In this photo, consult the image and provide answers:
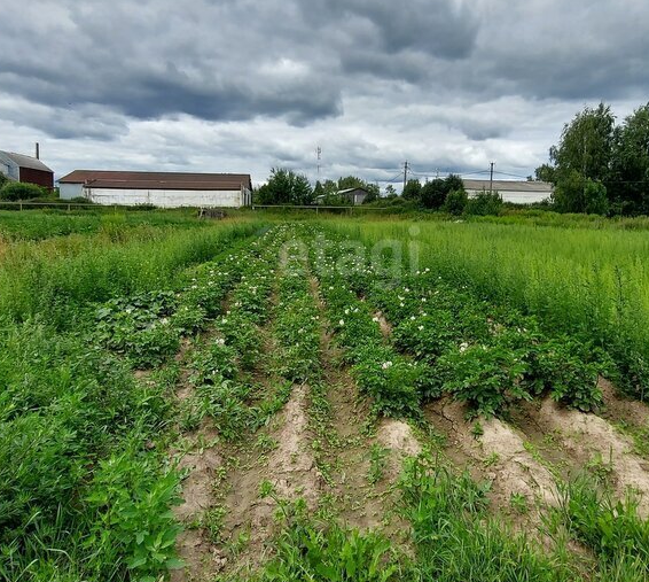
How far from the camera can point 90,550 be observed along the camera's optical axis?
2.20 meters

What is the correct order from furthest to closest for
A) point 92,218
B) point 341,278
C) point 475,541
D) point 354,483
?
point 92,218 → point 341,278 → point 354,483 → point 475,541

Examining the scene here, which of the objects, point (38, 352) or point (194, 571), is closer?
point (194, 571)

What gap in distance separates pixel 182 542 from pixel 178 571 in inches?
8.1

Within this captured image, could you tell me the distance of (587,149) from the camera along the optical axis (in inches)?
1761

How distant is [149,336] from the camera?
5.15 metres

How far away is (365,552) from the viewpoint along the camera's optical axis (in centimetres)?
219

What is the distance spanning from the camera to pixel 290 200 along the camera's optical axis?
50507mm

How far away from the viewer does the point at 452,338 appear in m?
5.00

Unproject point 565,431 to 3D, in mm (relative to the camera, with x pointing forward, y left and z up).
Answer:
(3317, -2110, -1219)

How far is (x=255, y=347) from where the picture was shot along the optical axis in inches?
215

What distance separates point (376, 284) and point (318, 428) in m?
5.11

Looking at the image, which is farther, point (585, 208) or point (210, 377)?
point (585, 208)

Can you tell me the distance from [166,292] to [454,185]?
42.4 metres

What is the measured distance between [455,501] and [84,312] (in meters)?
5.68

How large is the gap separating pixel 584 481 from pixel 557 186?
165 ft

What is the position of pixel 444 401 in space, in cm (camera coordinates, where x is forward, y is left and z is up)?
(402, -125, -114)

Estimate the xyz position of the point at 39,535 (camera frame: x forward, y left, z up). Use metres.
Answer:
(2.20, 1.50, -1.30)

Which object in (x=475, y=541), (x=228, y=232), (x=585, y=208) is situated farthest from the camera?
(x=585, y=208)

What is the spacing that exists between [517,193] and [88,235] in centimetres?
7556

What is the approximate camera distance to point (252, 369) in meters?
5.18

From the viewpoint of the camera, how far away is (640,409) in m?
3.51
